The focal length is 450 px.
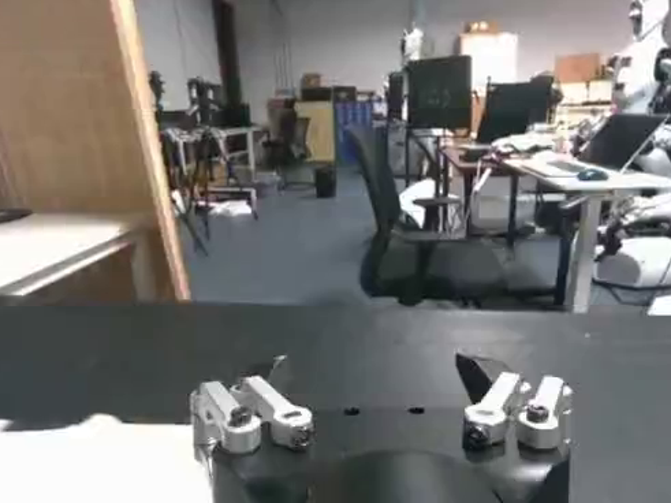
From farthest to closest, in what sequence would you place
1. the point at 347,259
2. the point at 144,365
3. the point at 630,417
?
the point at 347,259 → the point at 144,365 → the point at 630,417

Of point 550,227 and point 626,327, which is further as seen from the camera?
point 550,227

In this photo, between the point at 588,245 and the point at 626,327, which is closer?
the point at 626,327

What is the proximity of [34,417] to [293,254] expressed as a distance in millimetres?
3054

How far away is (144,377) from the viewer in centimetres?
49.5

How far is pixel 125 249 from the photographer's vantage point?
1.289 meters

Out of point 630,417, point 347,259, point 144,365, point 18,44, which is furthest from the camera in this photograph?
point 347,259

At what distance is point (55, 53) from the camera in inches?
53.40

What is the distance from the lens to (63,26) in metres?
1.326

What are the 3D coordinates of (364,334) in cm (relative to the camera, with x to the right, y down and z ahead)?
(3.7, 10.5, 56.5)

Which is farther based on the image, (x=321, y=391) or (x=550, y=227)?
(x=550, y=227)

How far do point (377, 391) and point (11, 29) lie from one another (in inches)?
61.48

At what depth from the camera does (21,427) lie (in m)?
0.426

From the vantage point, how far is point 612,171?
4.923 feet

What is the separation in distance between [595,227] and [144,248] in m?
1.469

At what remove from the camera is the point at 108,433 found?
16.11 inches

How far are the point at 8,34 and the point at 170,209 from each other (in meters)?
0.739

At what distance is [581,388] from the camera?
42.9 centimetres

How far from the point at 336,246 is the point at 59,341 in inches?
121.09

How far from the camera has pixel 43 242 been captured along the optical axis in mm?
1118

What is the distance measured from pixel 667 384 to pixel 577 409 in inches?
4.36

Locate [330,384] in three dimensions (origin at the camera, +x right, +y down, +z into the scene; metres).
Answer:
(-0.006, 0.139, 0.465)

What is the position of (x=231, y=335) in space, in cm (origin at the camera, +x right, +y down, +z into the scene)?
(-13.4, 10.9, 58.2)
